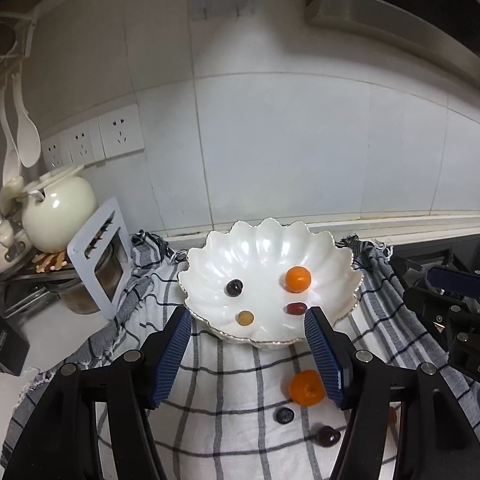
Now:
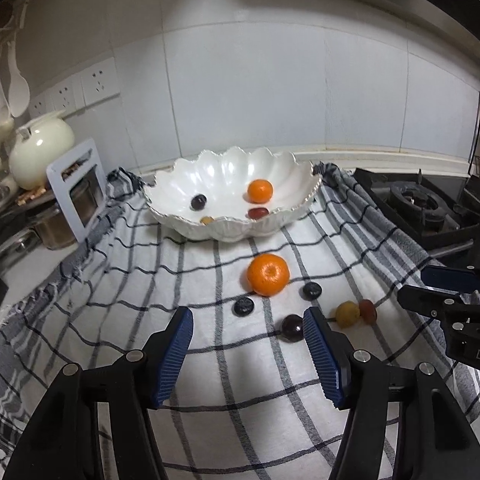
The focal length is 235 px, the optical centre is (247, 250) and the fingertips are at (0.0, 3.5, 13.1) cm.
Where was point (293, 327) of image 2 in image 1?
[327, 437]
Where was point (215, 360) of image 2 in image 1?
[259, 461]
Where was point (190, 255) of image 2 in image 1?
[230, 353]
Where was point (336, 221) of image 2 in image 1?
[370, 318]
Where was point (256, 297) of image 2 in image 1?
[296, 405]
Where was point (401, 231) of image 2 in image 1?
[430, 336]
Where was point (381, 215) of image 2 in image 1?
[414, 316]
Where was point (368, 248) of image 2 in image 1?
[397, 351]
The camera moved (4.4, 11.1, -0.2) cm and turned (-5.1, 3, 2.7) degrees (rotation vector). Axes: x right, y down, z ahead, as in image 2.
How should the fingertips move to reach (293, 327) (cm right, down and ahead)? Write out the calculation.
Match in image 1: (327, 437)
Lens distortion: too large to triangulate
Estimated depth ≈ 20.5 cm
Right of the camera ≈ 4.2 cm
Down from the camera ≈ 7.0 cm
From the fingertips = (right, down, depth) − fingertips = (4.2, 7.0, 20.5) − (0.0, 3.5, 13.1) = (4.2, 3.5, 7.4) cm
Between the fingers? no
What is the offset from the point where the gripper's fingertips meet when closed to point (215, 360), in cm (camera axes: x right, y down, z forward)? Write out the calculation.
Match in image 1: (259, 461)
Lens distortion: too large to triangulate
Estimated depth ≈ 20.3 cm
Right of the camera ≈ -3.0 cm
Down from the camera ≈ 10.3 cm
From the fingertips = (right, down, depth) − fingertips = (-3.0, 10.3, 20.3) − (0.0, 3.5, 13.1) = (-3.0, 6.8, 7.2) cm
Between the fingers? no
